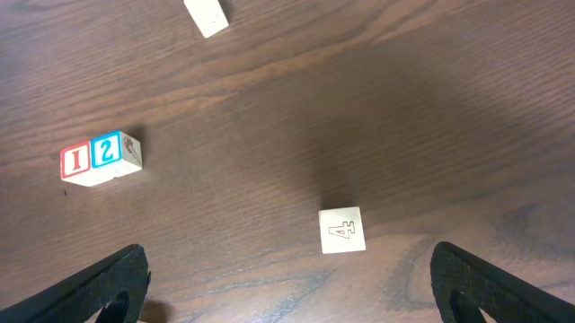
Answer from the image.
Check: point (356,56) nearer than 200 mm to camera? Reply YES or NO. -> NO
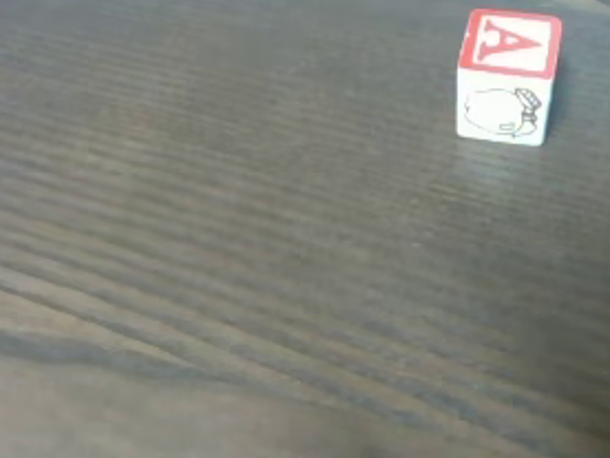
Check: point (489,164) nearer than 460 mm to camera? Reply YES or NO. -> YES
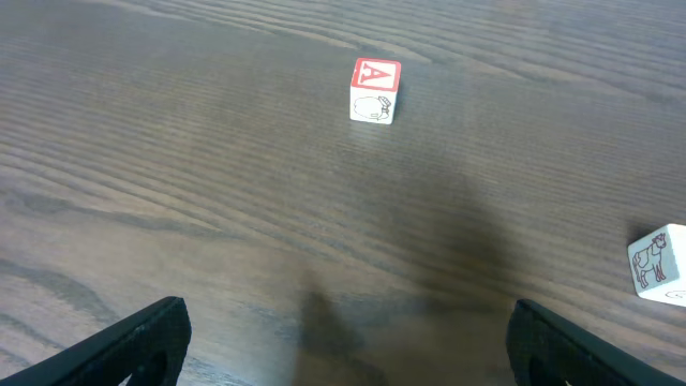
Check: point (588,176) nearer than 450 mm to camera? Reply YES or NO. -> YES
